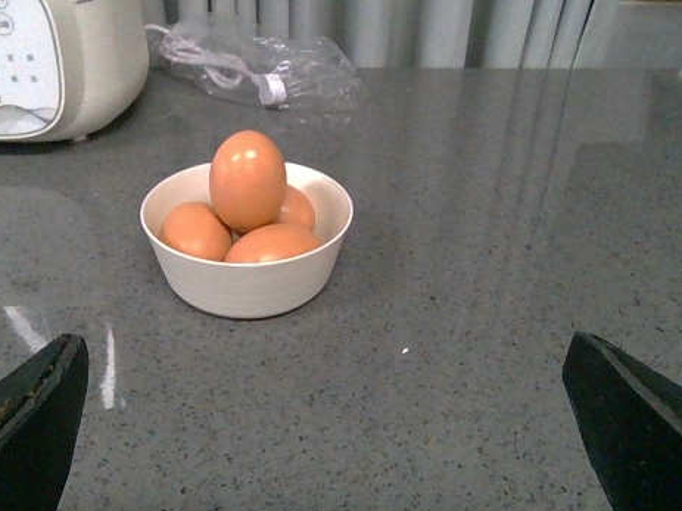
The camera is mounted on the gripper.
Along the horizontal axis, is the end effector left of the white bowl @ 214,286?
no
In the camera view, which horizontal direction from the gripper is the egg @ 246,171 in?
left
